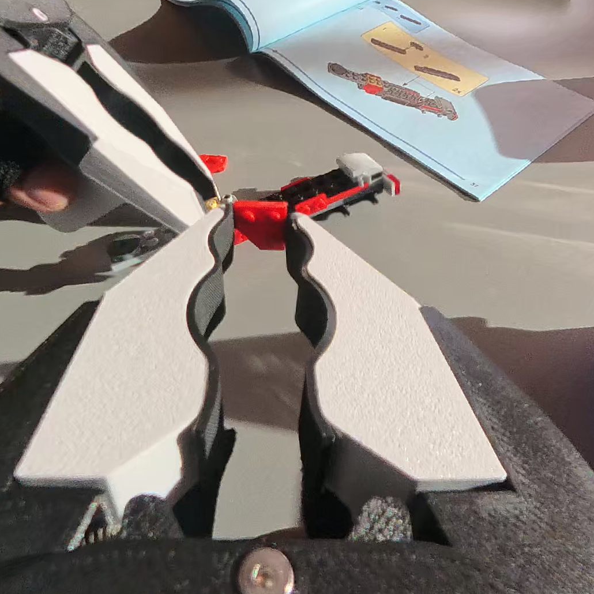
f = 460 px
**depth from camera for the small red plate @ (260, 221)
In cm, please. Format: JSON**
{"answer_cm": 14}

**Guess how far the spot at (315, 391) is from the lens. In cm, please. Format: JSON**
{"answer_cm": 8}

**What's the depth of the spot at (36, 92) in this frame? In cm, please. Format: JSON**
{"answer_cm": 15}

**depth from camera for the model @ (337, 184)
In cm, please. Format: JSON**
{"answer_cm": 23}

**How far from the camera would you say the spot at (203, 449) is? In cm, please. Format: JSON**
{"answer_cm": 8}

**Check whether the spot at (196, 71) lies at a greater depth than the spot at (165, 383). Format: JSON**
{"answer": true}

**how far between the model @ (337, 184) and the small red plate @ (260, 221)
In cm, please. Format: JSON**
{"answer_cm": 10}

